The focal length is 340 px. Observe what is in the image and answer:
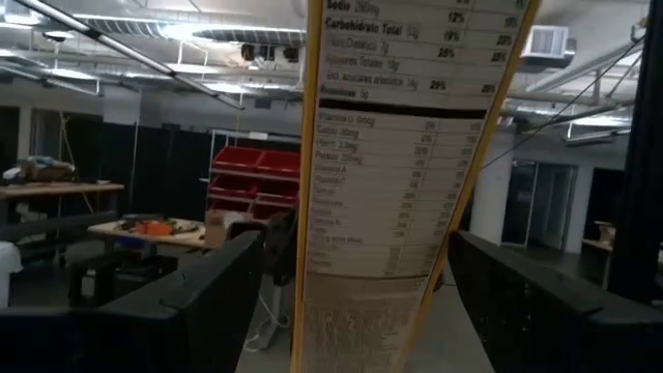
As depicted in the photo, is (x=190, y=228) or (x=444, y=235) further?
(x=190, y=228)

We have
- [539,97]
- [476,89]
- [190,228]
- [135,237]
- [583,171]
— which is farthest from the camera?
[583,171]

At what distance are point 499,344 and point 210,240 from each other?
2532mm

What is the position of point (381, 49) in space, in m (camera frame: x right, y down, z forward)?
(0.012, -0.036, 0.086)

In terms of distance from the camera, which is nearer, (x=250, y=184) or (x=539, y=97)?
(x=250, y=184)

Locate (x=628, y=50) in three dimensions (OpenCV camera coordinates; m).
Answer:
(2.639, -1.246, 2.974)

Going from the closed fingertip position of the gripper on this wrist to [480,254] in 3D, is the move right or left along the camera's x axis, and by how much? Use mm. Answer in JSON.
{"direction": "right", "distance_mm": 29}

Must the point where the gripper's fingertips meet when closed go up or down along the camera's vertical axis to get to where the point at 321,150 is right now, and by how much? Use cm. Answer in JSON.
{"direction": "up", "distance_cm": 3.0}

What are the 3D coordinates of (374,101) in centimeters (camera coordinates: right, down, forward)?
(1.1, -2.4, 9.2)

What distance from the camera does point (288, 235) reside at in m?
0.274

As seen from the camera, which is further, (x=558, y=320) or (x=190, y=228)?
(x=190, y=228)

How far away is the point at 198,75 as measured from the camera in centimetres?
418.3

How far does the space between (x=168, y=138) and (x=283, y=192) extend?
1.524m

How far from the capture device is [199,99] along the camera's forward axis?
14.850ft

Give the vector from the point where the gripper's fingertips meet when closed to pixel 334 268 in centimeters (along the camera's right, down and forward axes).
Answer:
(-1.0, 0.8, 0.6)

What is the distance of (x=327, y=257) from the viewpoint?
11.3 cm

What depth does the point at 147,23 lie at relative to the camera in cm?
338.5

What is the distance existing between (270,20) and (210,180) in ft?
5.818

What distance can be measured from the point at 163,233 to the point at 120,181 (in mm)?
1596

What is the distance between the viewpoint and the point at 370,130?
9.5cm

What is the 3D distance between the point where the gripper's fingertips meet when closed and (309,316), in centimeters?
3.8

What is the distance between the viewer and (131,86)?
4.479 metres

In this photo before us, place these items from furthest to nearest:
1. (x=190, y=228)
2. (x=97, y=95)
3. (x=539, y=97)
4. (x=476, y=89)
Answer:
(x=97, y=95) → (x=539, y=97) → (x=190, y=228) → (x=476, y=89)

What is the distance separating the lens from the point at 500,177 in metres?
5.130

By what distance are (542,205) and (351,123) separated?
589.2 cm

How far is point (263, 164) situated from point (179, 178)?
3.215 feet

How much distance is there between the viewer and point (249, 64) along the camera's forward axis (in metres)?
4.114
